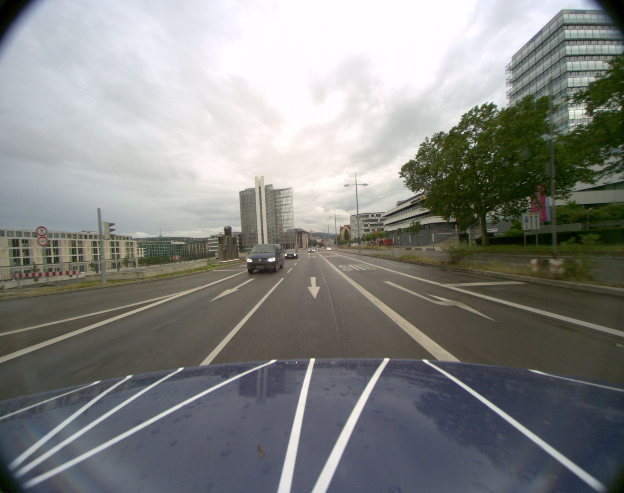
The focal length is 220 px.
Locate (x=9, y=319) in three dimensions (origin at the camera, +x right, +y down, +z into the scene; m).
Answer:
(-8.75, 2.01, 6.31)

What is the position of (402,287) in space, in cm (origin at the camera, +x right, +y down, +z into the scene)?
(389, 168, 953)

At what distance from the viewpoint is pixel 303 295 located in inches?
307

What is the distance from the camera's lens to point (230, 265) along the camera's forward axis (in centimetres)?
2257

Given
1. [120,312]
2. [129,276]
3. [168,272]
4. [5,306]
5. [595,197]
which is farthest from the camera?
[595,197]

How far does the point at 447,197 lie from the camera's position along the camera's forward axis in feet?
90.9

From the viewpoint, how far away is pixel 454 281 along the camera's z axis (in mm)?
12034

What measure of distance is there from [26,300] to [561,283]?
1986 cm

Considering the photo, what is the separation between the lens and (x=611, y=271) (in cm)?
1114

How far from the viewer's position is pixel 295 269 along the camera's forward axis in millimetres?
17080

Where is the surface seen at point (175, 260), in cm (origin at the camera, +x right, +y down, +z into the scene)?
(-1841, 148, 2923)

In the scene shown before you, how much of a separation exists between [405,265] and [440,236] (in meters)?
60.9

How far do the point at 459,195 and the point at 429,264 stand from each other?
15626 mm

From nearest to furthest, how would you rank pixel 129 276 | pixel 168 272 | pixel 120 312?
pixel 120 312 < pixel 129 276 < pixel 168 272

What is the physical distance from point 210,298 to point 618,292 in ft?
41.4

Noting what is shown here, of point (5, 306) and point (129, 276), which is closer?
point (5, 306)

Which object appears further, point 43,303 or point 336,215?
point 336,215

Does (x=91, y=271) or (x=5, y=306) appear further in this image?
(x=91, y=271)

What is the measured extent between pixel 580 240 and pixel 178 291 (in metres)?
35.1

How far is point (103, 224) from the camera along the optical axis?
1123 cm

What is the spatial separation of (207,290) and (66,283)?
44.7ft

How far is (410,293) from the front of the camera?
8.42m

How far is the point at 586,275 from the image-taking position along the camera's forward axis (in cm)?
681
